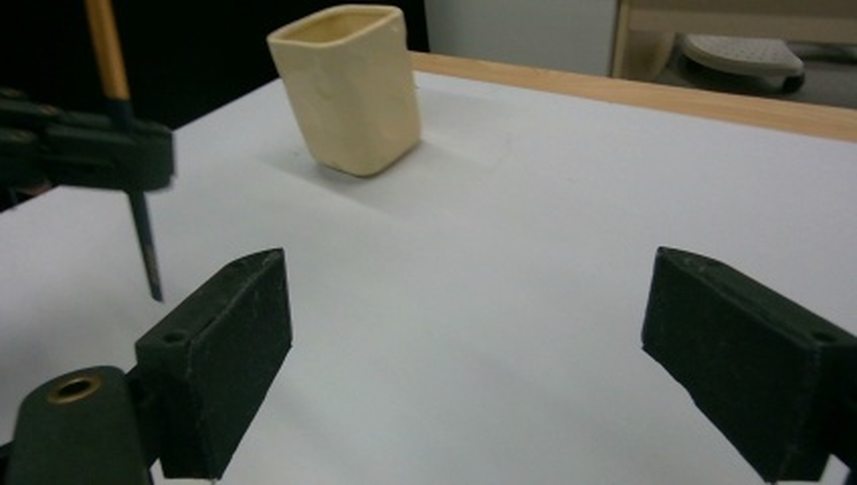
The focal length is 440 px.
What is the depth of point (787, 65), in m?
1.404
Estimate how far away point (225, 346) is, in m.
0.070
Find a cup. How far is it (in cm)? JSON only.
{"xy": [340, 55], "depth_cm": 28.7}
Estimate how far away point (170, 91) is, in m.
0.913
